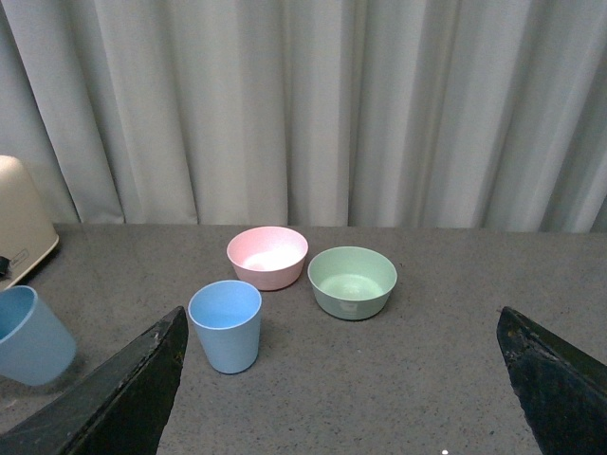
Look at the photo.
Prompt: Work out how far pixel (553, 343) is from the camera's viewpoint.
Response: 3.2 in

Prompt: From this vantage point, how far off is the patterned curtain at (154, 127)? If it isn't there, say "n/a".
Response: n/a

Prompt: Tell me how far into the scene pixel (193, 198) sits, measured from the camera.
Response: 27.8 in

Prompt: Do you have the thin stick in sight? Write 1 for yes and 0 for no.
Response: 0

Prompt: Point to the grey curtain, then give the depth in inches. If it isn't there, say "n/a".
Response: (303, 105), 24.3 in

